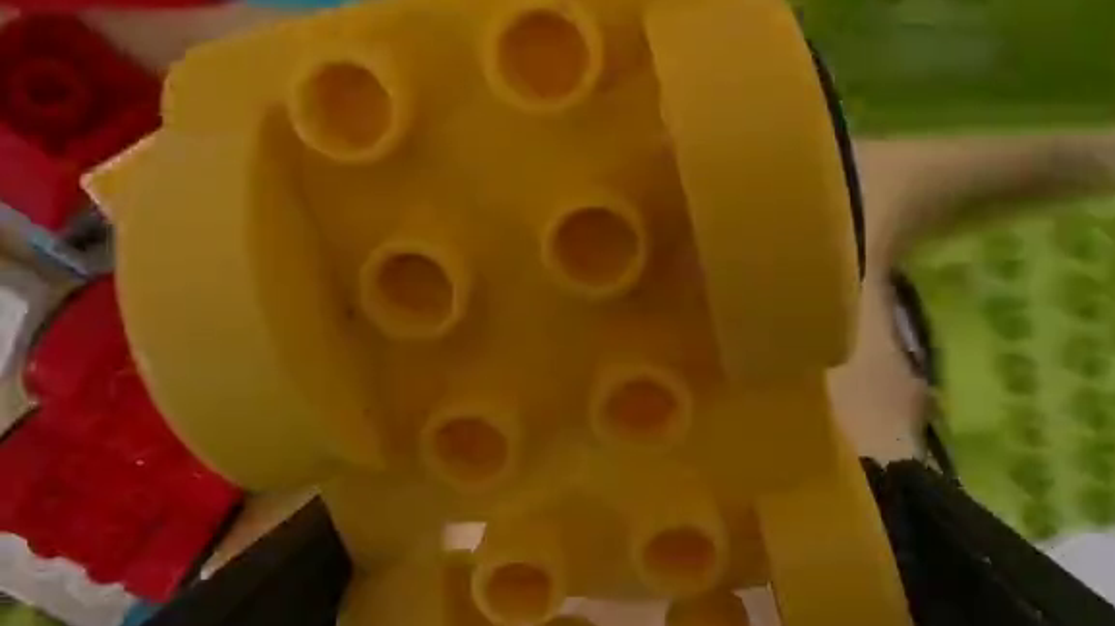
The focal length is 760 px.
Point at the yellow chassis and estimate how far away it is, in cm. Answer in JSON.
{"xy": [518, 174], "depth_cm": 6.4}
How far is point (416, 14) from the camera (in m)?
0.063
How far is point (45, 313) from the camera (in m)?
0.200
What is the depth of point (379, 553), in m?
0.076
